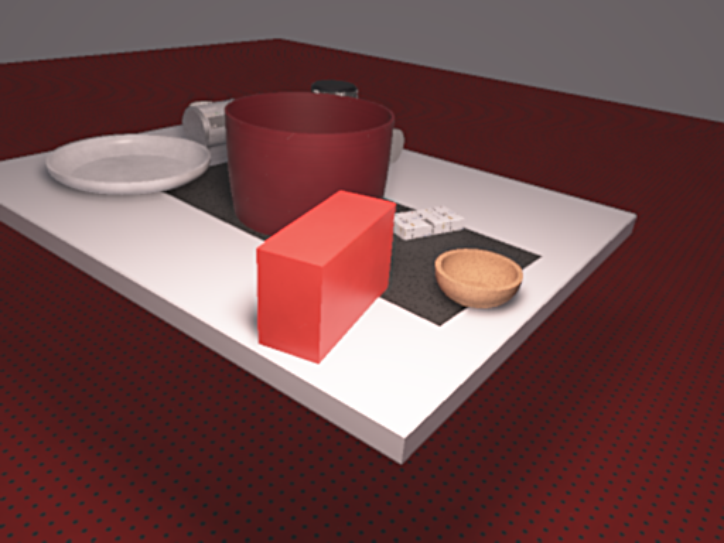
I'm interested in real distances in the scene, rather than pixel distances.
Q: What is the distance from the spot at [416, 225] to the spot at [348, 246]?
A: 240 millimetres.
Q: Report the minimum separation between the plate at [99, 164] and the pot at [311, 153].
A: 61 millimetres.
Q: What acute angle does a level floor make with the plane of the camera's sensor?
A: 62 degrees.
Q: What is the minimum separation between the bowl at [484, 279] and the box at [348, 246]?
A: 44 millimetres.
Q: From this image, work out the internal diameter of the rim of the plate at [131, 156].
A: 199 millimetres.
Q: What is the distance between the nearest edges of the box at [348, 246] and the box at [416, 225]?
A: 112 millimetres.
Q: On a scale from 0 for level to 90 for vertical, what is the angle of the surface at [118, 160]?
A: 2 degrees.
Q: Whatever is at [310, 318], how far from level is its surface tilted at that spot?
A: 90 degrees.
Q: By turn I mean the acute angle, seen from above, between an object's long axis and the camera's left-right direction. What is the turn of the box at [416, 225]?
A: 29 degrees.
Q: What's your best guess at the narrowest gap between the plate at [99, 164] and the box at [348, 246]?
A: 273 millimetres.
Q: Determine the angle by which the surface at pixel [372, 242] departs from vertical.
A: 0 degrees.
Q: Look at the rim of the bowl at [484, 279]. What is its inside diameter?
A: 73 millimetres.
